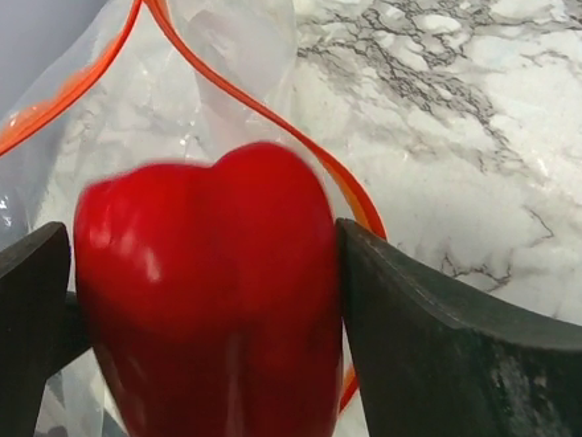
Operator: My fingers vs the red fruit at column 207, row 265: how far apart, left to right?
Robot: right 0.1 inches
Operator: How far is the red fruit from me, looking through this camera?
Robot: 4.7 inches
